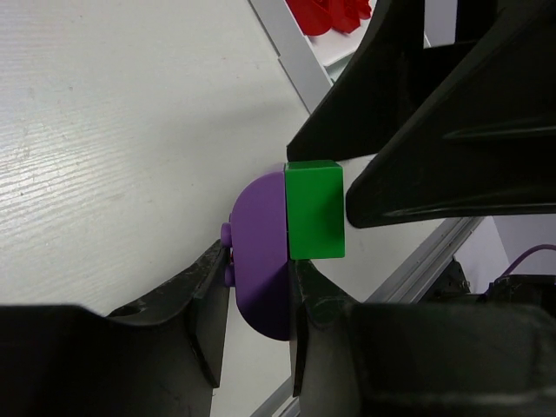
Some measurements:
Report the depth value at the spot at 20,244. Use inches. 8.2 inches
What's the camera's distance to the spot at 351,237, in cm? 39.6 centimeters
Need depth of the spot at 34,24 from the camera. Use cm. 23.2 centimeters
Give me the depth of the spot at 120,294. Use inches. 9.4 inches
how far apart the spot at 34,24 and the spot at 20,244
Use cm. 15.1 centimeters
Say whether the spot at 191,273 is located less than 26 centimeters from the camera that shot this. yes
